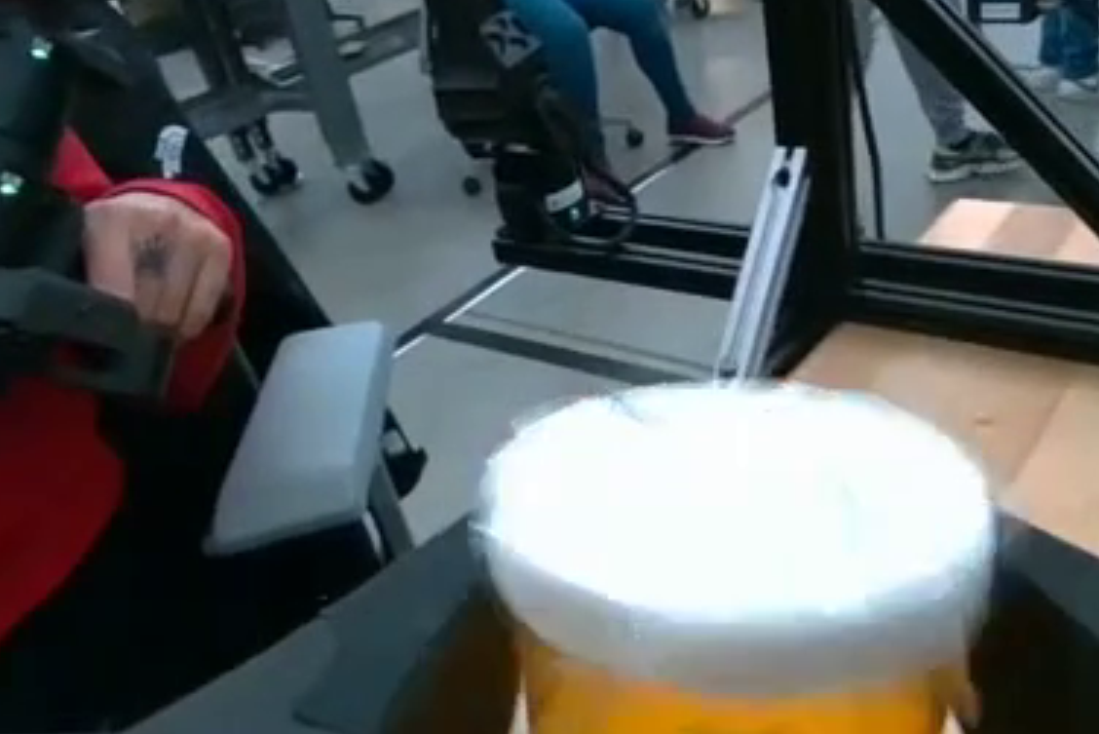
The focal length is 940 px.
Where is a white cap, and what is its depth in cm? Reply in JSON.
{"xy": [735, 533], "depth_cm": 8.3}
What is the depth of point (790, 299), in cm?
57.1
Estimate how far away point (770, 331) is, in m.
0.546
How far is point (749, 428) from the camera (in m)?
0.099
